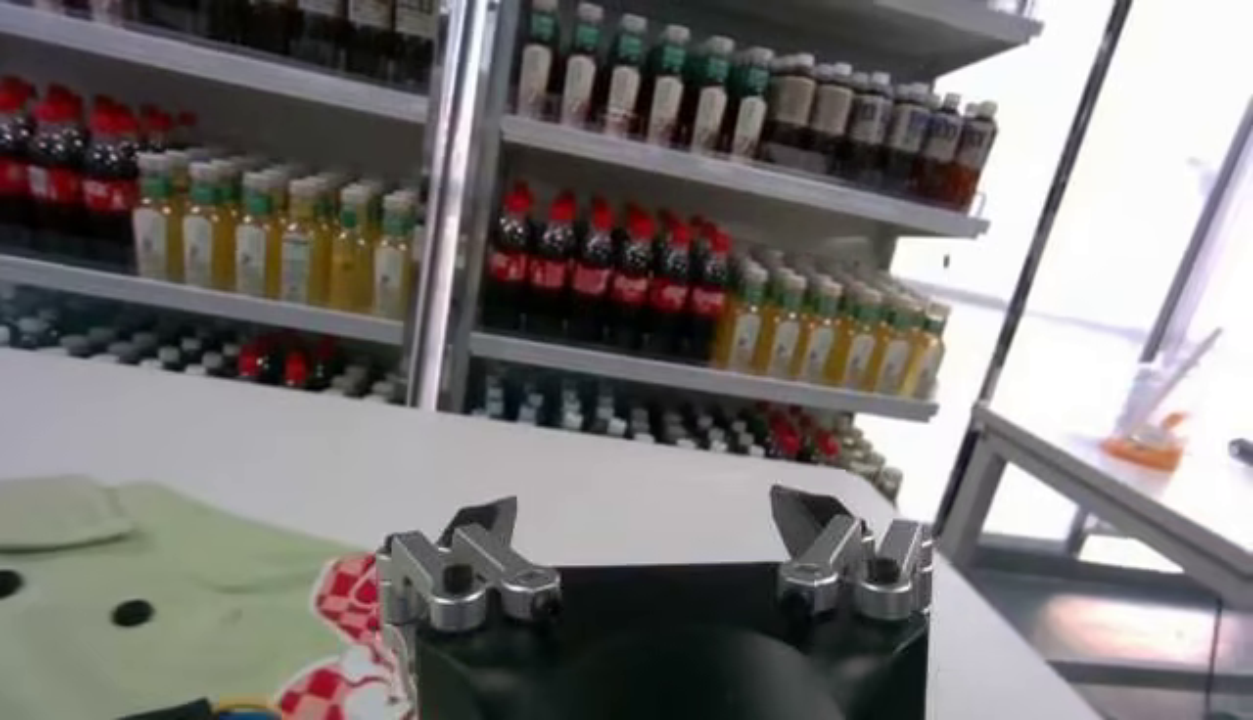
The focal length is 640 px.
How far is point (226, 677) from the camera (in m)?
0.270
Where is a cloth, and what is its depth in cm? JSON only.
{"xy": [177, 603], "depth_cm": 30.4}
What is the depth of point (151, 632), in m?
0.285
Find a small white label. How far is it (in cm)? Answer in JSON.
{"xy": [198, 227], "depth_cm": 101.3}
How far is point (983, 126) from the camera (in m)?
1.149
